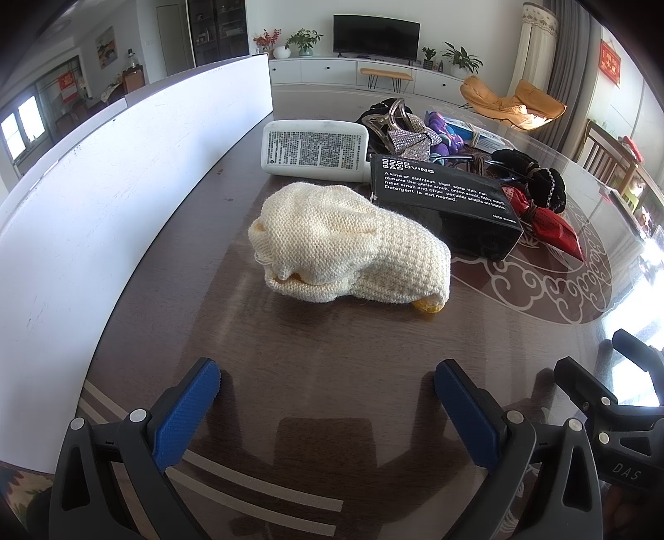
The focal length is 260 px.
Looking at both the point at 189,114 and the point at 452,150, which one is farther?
the point at 452,150

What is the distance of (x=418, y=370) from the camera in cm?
11.3

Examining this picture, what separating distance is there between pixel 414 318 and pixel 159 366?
5.55 inches

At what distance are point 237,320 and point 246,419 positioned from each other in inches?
2.07

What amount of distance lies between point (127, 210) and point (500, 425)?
224mm

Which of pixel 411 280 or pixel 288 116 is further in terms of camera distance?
pixel 288 116

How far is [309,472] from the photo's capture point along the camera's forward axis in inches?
3.51

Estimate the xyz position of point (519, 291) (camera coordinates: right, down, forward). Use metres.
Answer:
(0.130, 0.001, 0.132)

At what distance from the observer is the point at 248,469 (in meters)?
0.089

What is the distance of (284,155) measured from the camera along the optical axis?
0.615ft

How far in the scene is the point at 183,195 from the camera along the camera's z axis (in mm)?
192

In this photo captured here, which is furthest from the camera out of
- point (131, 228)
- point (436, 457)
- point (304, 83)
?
point (304, 83)

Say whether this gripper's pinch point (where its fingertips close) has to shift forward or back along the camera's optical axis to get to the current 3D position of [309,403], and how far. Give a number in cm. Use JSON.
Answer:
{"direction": "back", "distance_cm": 2.3}

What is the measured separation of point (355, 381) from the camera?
0.112 meters

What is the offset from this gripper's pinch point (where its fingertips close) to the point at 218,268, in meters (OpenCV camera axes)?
(-0.066, -0.048, 0.021)

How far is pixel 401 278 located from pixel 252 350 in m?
0.078

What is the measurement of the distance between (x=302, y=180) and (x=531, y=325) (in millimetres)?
202

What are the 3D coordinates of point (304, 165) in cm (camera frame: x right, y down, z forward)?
(-1.5, -10.0, 18.9)

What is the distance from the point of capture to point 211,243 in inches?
6.47

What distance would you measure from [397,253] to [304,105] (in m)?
0.374

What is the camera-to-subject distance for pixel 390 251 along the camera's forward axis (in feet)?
0.323

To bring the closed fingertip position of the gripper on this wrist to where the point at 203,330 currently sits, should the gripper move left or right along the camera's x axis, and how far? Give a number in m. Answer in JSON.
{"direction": "left", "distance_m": 0.065}

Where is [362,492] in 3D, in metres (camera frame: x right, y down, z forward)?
(0.016, 0.087, 0.083)

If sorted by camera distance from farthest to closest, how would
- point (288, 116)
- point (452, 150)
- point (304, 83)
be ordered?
point (304, 83) > point (288, 116) > point (452, 150)

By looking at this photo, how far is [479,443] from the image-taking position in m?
0.061

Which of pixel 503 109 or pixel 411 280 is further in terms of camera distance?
pixel 503 109

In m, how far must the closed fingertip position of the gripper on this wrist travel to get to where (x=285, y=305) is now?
0.033
